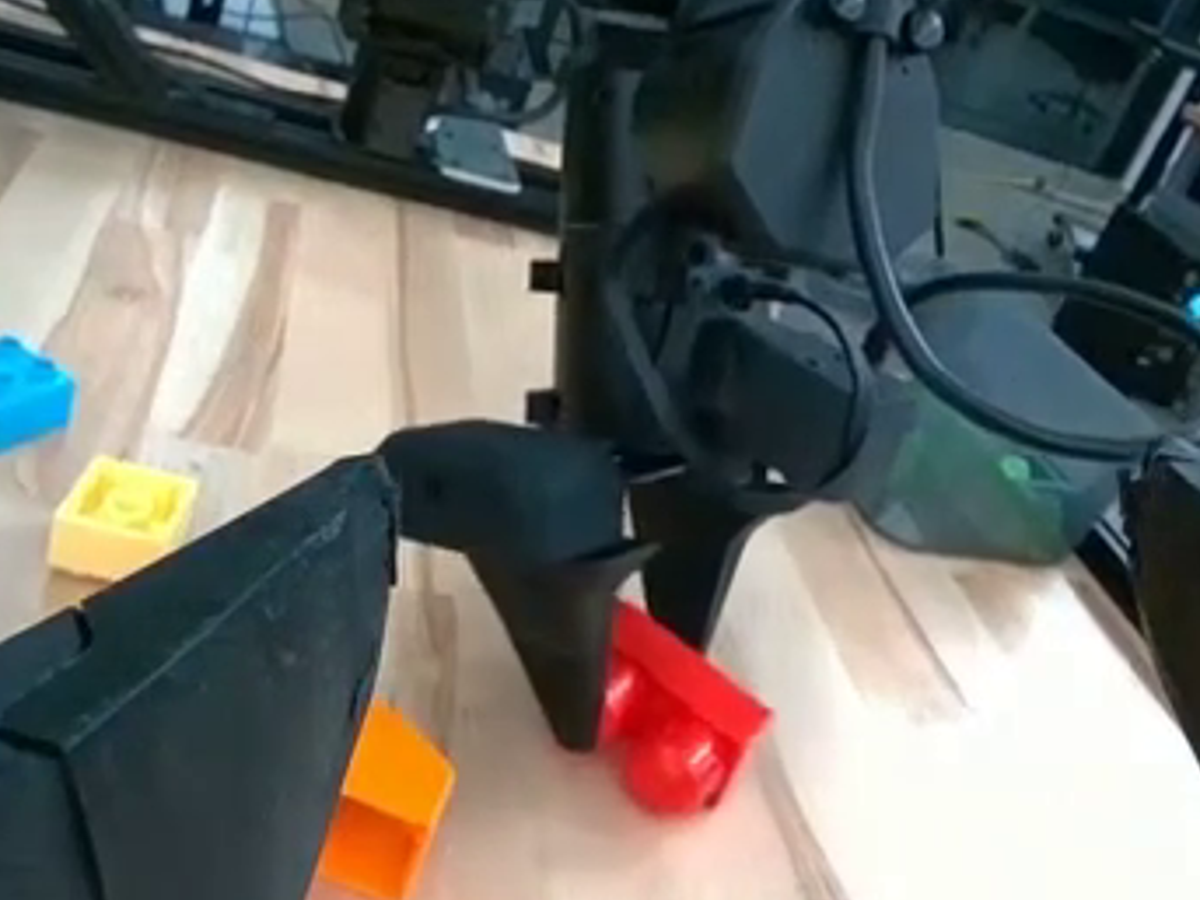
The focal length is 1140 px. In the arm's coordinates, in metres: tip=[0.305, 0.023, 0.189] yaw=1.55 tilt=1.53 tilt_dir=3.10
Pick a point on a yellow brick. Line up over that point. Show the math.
Yellow brick: pixel (127, 509)
Where the gripper would land: below the image
Offset right in the image ≈ -0.128 m
Offset up in the image ≈ 0.199 m
Image right, in the arm's axes = (cos(yaw), sin(yaw)) = (cos(1.55), sin(1.55)) = (0.021, 1.000)
Image up, in the arm's axes = (-sin(yaw), cos(yaw)) = (-1.000, 0.021)
Move = offset right × image right + offset up × image up = -0.128 × (0.021, 1.000) + 0.199 × (-1.000, 0.021) = (-0.202, -0.124) m
New position = tip + move = (0.305, 0.023) + (-0.202, -0.124) = (0.103, -0.101) m
Length of the move = √((-0.202)² + (-0.124)²) = 0.237 m
Lined up already (within 0.02 m)? 0.237 ≥ 0.02, so no
